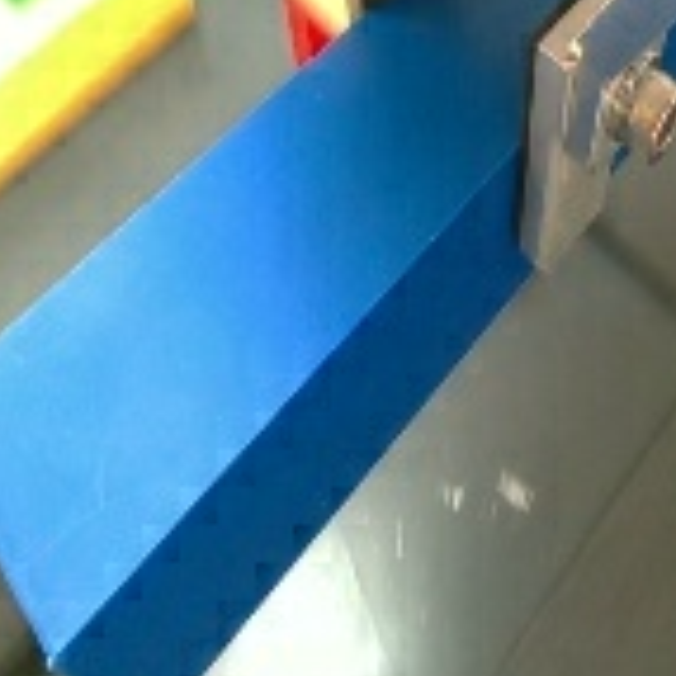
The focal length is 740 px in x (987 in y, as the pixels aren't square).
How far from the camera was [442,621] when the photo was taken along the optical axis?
33.8 centimetres

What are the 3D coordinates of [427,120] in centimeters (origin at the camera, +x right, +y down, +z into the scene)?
(1.5, -2.8, 12.2)

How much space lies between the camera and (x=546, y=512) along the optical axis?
0.350 meters

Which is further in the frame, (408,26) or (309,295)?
(408,26)

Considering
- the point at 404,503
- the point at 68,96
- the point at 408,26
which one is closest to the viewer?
the point at 408,26

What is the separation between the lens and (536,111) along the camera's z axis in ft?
0.360

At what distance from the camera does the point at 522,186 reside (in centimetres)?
12.2

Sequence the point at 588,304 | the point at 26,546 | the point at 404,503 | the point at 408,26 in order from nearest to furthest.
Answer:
the point at 26,546 → the point at 408,26 → the point at 404,503 → the point at 588,304

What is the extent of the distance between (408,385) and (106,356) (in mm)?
47

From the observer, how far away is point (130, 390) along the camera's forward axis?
0.106m

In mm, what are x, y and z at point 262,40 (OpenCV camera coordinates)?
(-49, -148, 491)

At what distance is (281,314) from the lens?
108 mm

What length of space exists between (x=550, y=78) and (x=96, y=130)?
16.50 inches

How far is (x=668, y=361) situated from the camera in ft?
1.220

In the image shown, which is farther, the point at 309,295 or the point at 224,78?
the point at 224,78

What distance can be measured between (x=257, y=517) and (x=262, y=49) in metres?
0.415

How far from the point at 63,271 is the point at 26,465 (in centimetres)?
35.5

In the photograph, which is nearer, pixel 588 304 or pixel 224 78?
pixel 588 304

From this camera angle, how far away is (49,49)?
44.2 cm

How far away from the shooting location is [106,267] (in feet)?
0.378

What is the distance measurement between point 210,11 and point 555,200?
43.6cm

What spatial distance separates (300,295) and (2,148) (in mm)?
400

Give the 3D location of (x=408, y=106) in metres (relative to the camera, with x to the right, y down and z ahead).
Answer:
(0.012, -0.030, 0.124)
